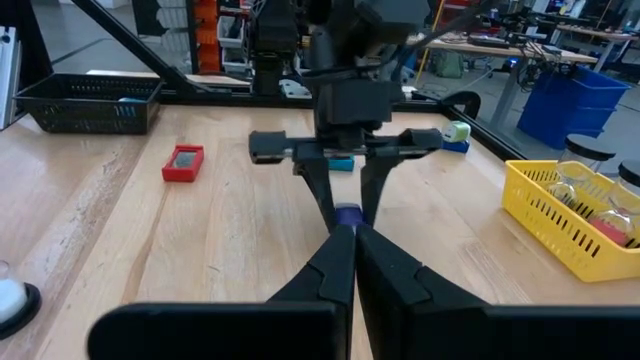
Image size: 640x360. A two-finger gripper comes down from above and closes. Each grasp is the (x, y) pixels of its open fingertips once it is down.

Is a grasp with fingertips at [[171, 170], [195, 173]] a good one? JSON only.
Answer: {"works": false, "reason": "too_narrow"}

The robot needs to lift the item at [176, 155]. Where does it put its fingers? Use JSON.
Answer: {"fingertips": [[154, 167], [215, 170]]}

